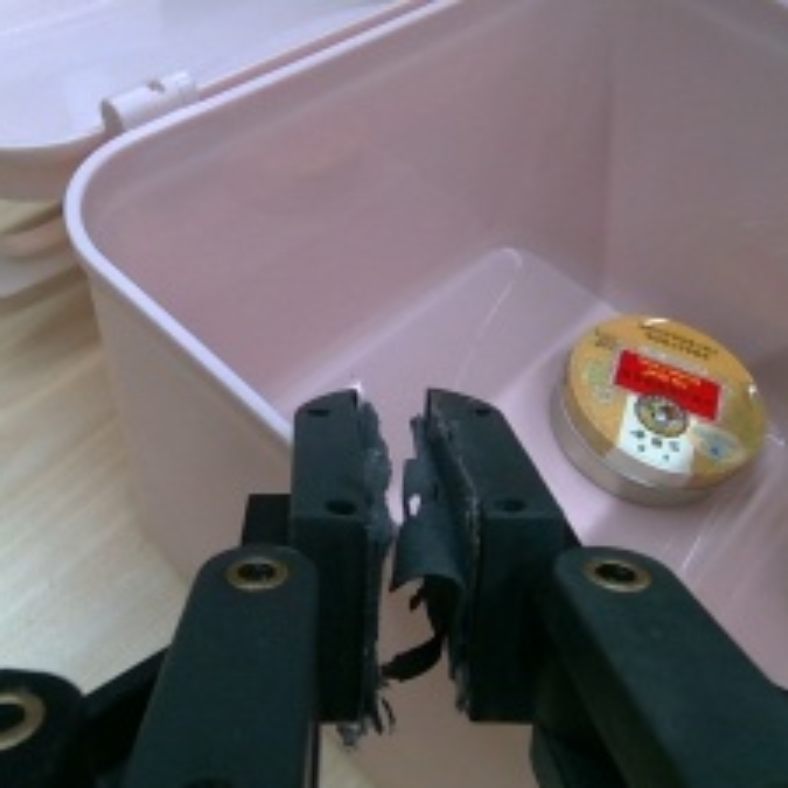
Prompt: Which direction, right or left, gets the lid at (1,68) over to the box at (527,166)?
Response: right

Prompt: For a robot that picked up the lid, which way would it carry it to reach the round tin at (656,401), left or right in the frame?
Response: right

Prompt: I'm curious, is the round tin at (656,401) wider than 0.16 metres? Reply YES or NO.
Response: NO

